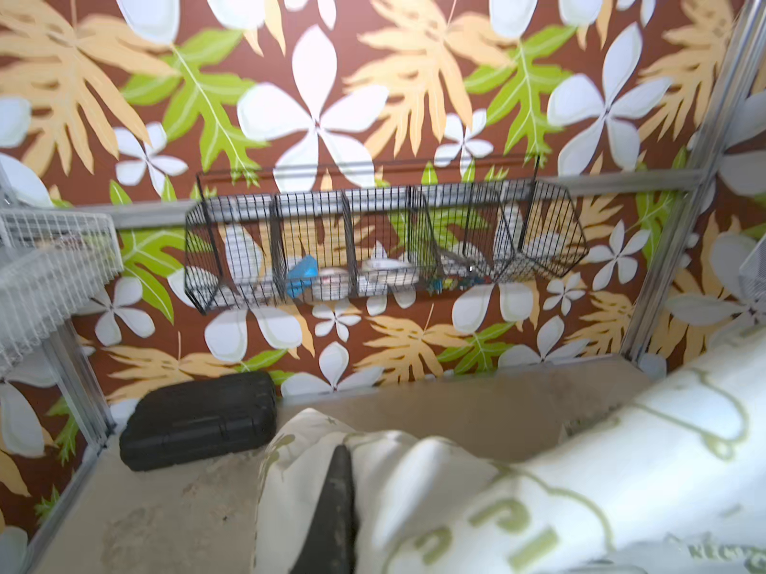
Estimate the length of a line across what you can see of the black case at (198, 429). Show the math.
Actual span ≈ 14.0 cm
Opposite edges: (189, 382), (204, 457)
Apparent span = sqrt((204 - 189)^2 + (457 - 382)^2) = 76 px
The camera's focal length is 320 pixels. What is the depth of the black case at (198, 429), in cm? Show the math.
Distance = focal length * actual span / apparent span = 320 * 14.0 / 76 = 58.9 cm
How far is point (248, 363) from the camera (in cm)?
66.3
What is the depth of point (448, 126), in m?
0.53
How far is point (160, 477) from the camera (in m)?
0.54
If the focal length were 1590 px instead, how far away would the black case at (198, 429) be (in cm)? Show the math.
Distance = focal length * actual span / apparent span = 1590 * 14.0 / 76 = 292.9 cm
